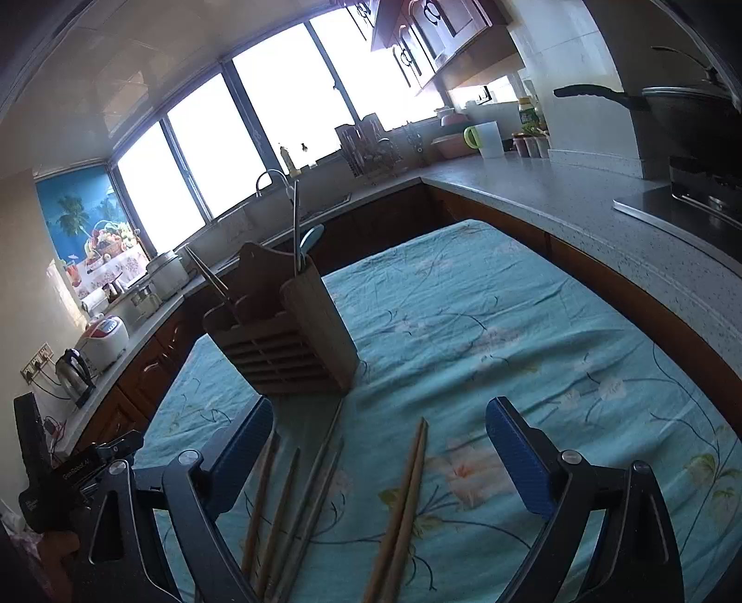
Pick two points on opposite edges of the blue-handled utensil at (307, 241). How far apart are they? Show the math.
True span ≈ 3.4 cm
Opposite edges: (300, 251), (322, 224)
Apparent span = √((322 - 300)² + (251 - 224)²) = 35 px
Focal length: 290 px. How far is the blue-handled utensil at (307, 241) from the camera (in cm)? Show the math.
Distance from the camera = focal length · true span / apparent span = 290 · 3.4 / 35 = 28.2 cm
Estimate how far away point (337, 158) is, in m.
1.534
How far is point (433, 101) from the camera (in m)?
1.509
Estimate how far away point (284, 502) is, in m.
0.211
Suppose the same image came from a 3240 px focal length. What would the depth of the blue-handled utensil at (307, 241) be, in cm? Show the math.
Distance from the camera = focal length · true span / apparent span = 3240 · 3.4 / 35 = 314.7 cm
